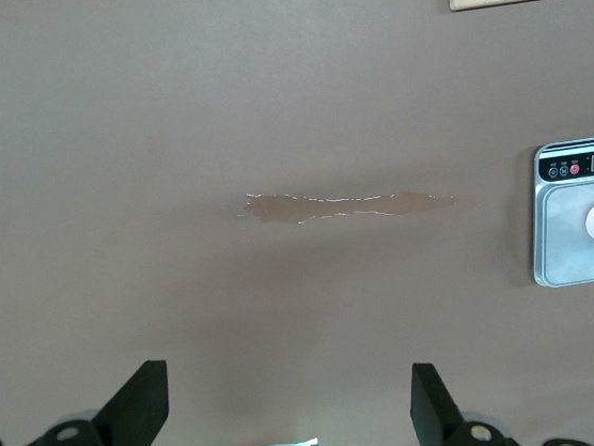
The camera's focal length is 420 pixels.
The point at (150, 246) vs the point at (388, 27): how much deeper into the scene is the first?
80 mm

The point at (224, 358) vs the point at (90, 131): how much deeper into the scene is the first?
97 mm

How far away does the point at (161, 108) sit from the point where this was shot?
516 mm

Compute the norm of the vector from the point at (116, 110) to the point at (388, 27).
347 mm

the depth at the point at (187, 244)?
568 mm

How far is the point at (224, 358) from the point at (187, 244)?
184 mm

